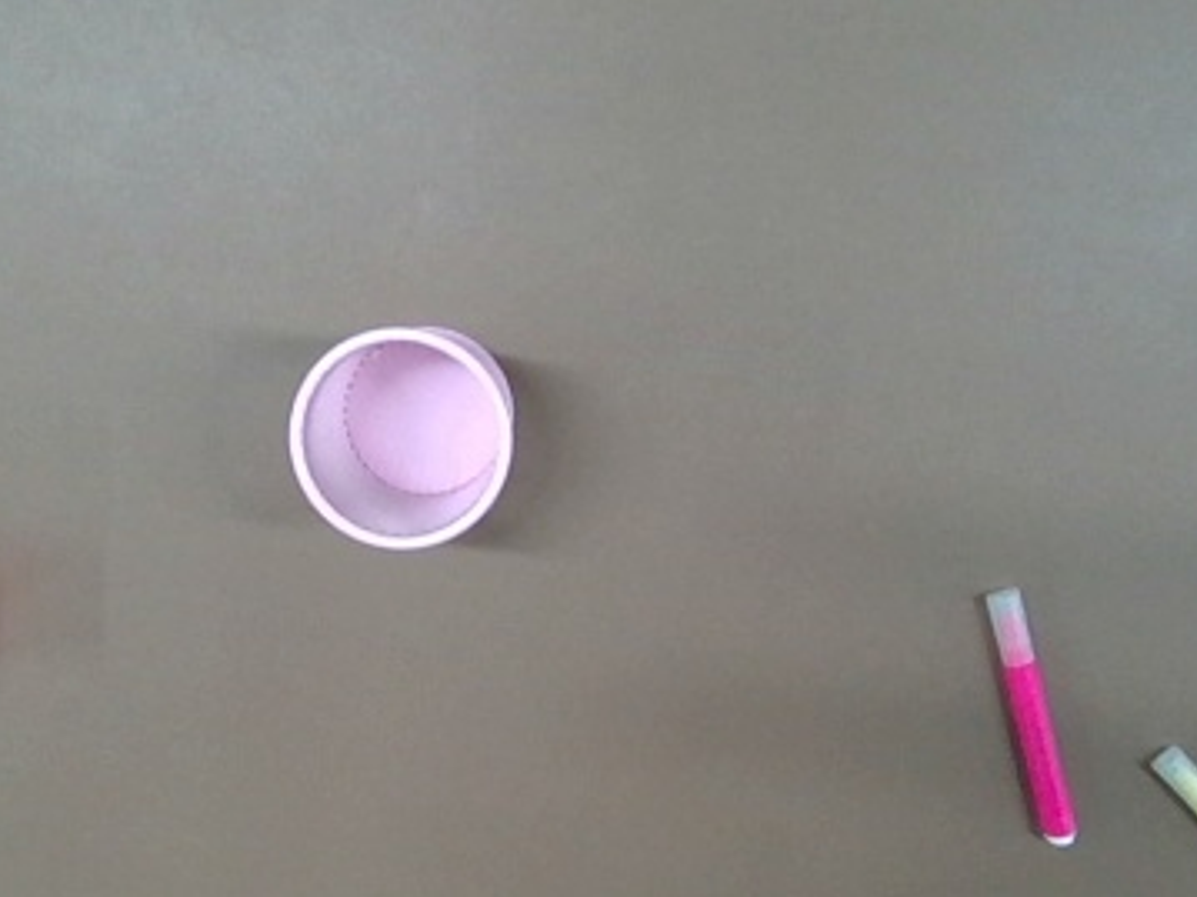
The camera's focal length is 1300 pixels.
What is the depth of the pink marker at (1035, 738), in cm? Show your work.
True size ≈ 13.0 cm
Opposite edges: (1002, 593), (1061, 846)
Size in the image = sqrt((1061 - 1002)^2 + (846 - 593)^2) = 260 px
Depth = focal length * true size / size in the image = 1300 * 13.0 / 260 = 65.0 cm
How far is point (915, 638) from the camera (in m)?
0.62
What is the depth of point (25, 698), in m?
0.66
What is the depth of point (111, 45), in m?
0.59
